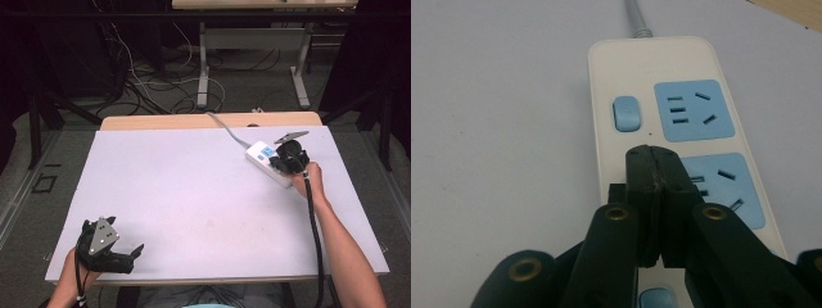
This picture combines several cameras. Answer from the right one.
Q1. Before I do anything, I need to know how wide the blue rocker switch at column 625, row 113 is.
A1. 1.2 cm.

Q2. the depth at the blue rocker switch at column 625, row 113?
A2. 13.0 cm.

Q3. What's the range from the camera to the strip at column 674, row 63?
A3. 14.8 cm.

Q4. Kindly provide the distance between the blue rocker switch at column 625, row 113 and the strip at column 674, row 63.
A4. 4.4 cm.

